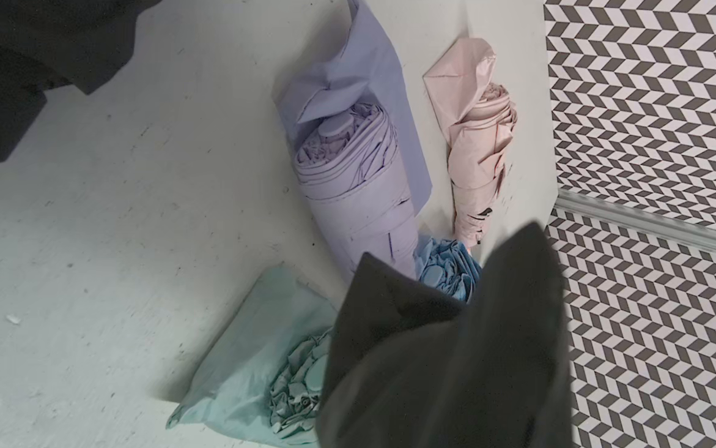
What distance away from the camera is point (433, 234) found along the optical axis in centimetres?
43.6

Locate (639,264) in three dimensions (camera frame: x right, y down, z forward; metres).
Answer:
(0.580, 0.080, 0.754)

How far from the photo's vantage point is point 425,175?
362 millimetres

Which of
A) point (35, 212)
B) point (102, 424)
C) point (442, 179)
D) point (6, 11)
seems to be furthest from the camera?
point (442, 179)

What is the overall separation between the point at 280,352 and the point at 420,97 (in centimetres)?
22.0

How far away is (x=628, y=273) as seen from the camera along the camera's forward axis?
0.76 metres

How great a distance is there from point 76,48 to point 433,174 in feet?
0.98

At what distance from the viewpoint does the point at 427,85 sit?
0.35 m

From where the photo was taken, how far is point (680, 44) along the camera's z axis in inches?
17.32

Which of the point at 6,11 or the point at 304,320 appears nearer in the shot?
the point at 6,11

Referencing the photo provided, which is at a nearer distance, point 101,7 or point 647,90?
point 101,7

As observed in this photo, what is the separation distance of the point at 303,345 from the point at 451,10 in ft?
0.96

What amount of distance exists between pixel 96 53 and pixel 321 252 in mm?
186

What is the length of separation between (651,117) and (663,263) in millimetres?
334

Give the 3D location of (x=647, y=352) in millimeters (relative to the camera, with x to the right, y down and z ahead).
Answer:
(542, 226, 688)

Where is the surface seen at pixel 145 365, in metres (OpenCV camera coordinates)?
(-0.100, 0.064, 0.231)

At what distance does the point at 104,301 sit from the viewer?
0.678 feet

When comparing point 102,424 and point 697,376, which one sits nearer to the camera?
point 102,424

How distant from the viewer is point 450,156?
1.253ft

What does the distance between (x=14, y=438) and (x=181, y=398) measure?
6.8cm

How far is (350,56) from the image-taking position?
0.801 feet

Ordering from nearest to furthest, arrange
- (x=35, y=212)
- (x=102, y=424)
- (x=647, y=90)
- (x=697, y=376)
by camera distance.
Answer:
(x=35, y=212), (x=102, y=424), (x=647, y=90), (x=697, y=376)

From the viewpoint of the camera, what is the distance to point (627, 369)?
2.272ft
